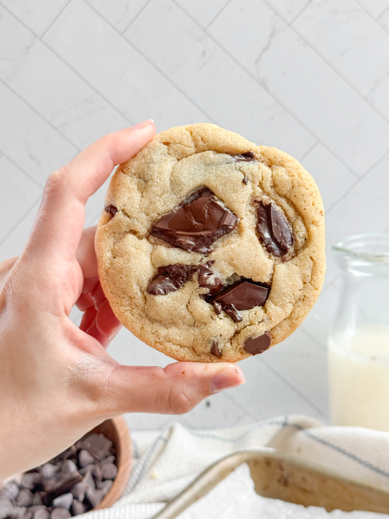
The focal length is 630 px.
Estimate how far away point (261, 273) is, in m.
0.241
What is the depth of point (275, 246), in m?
0.243
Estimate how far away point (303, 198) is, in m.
0.243
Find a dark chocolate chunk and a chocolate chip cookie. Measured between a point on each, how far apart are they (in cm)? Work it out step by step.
Dark chocolate chunk: at (195, 223), depth ≈ 23.9 cm
Chocolate chip cookie: at (211, 244), depth ≈ 24.2 cm
Offset across the image ≈ 1.0 cm
Depth offset = 24.2 − 23.9 = 0.3 cm
Total distance = √(offset across the image² + depth offset²) = √(1.0² + 0.3²) = 1.0 cm
